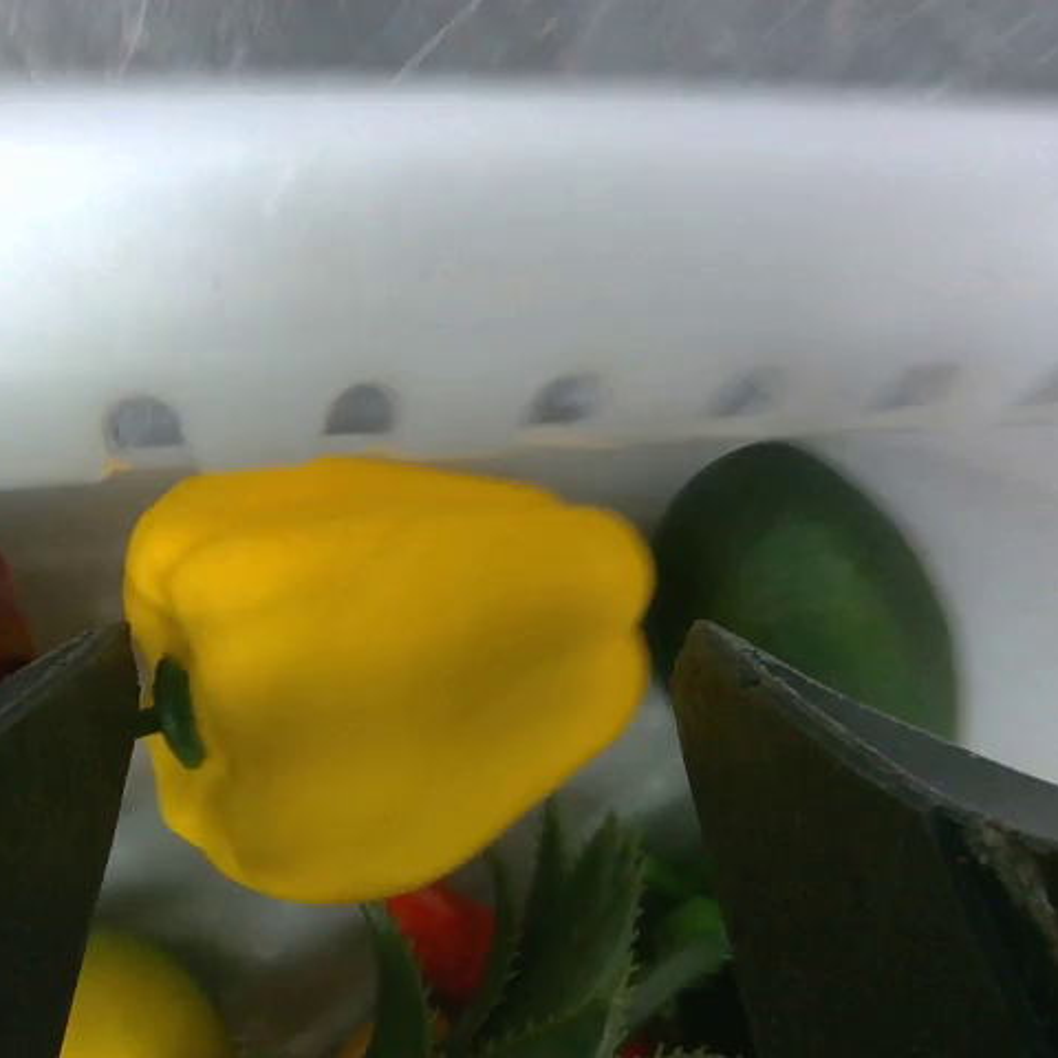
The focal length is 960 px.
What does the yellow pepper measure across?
8.2 centimetres
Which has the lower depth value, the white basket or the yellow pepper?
the yellow pepper
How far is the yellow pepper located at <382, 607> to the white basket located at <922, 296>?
15.9 centimetres
